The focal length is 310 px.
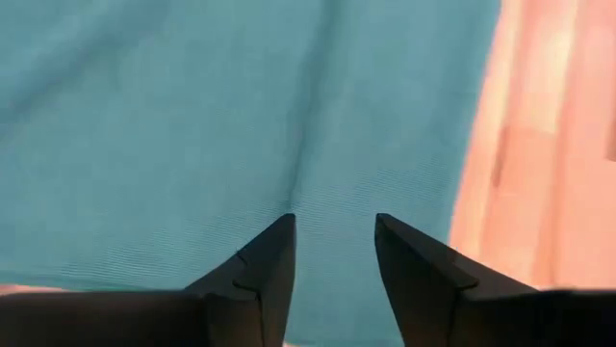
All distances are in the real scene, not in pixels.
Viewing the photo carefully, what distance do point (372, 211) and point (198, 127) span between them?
0.361 ft

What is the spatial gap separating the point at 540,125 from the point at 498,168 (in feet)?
0.153

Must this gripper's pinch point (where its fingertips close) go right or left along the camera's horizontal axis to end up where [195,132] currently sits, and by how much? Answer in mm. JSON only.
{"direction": "left", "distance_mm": 71}

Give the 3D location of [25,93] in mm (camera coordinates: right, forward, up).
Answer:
(-136, 147, 39)

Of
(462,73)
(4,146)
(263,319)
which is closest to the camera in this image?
(263,319)

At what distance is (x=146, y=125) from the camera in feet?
0.523

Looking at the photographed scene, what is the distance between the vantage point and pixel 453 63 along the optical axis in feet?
0.657

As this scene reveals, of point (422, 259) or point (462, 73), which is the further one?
point (462, 73)

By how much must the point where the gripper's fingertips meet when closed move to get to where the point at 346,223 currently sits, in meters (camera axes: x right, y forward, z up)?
(0.011, 0.076, -0.008)

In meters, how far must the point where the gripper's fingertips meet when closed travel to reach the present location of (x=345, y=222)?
0.077

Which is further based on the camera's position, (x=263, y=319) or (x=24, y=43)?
(x=24, y=43)

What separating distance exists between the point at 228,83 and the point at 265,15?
0.043 m

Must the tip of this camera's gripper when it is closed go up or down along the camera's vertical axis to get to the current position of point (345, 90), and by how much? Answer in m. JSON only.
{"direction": "up", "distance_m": 0.070}

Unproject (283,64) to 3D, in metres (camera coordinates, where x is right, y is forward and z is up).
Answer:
(-0.015, 0.175, 0.063)

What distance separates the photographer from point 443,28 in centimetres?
19.8

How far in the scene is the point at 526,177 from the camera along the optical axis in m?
0.216

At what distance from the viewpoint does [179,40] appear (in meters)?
0.162

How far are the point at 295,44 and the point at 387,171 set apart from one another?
0.300 feet

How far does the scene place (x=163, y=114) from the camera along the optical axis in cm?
16.1

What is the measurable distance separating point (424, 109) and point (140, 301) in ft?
0.636

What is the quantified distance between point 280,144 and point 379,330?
0.129 meters

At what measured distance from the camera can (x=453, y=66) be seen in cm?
20.0

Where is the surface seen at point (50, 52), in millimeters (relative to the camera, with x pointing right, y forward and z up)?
(-125, 149, 60)

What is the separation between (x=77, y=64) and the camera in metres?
0.151

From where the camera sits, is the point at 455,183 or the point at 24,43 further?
the point at 455,183

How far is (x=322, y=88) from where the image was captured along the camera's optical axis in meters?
0.180

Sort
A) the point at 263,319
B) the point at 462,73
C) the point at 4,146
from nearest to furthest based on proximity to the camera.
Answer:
the point at 263,319
the point at 4,146
the point at 462,73
